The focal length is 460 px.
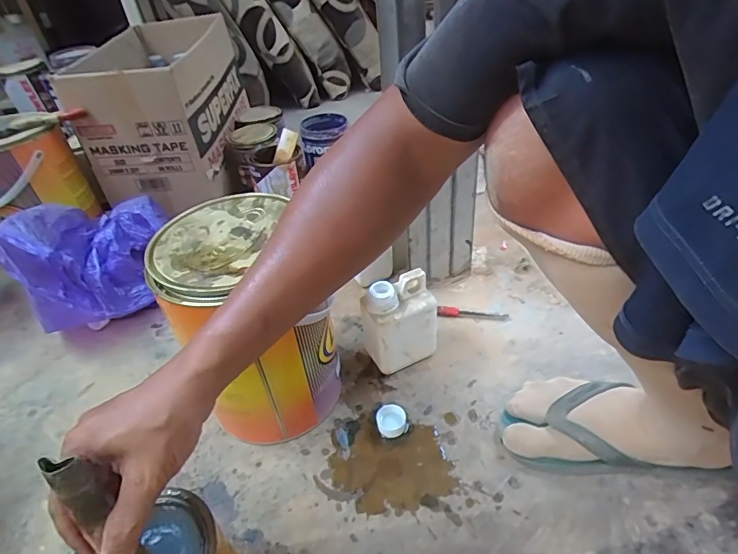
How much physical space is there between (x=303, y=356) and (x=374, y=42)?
132.1 centimetres

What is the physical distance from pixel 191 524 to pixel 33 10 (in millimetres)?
2038

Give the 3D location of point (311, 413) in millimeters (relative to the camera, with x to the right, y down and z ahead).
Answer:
(-71, 168, 573)

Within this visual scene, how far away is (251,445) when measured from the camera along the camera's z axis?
564 mm

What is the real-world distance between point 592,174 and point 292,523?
1.462 ft

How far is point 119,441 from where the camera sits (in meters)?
0.29

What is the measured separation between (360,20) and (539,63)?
1425 millimetres

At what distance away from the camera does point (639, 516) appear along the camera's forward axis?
46.5cm

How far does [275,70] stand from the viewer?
4.721ft

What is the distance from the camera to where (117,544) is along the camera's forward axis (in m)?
0.29

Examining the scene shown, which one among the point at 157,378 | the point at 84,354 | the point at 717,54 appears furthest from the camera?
the point at 84,354

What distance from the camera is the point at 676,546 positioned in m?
0.44

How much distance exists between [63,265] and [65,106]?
424 mm

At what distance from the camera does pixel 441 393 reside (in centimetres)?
60.1

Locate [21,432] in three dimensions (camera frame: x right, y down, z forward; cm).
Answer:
(-45.5, 20.3, 60.7)

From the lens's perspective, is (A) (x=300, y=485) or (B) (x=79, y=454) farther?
(A) (x=300, y=485)

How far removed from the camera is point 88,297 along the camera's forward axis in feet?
2.27

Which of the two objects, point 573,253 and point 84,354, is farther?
point 84,354

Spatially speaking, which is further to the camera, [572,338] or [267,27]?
[267,27]

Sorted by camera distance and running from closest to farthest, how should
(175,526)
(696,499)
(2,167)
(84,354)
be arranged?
(175,526)
(696,499)
(84,354)
(2,167)

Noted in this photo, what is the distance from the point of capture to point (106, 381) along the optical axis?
67.1 centimetres

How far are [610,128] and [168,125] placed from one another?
81.9 centimetres

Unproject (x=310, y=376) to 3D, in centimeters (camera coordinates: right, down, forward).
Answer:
(-6.8, 11.7, 54.4)
